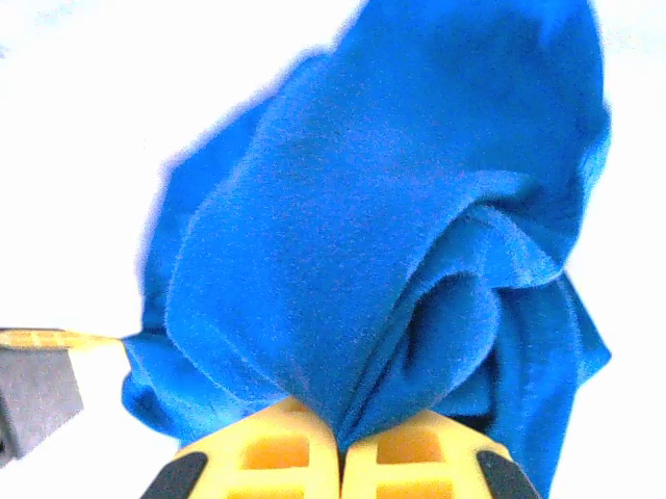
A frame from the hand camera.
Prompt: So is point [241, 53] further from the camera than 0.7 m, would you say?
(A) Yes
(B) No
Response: (B)

